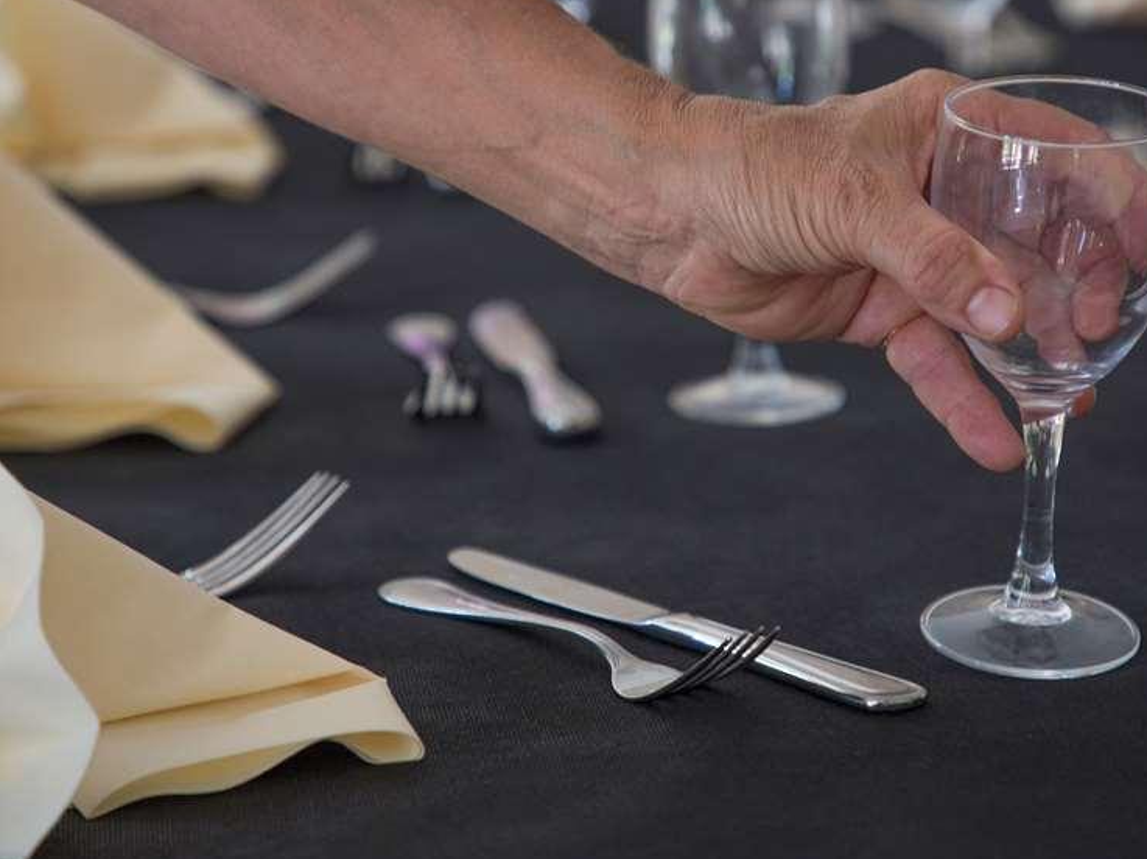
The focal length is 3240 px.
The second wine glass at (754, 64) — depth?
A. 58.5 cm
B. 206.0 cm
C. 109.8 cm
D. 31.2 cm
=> C
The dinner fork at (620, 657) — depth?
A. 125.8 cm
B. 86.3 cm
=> B
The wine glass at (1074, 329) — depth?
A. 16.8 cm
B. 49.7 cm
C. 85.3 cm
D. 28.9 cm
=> C
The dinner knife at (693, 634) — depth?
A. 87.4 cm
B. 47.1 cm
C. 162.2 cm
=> A
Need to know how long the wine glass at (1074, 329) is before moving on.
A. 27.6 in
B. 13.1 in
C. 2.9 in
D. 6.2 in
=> D
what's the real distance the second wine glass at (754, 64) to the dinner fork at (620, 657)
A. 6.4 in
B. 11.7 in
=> B
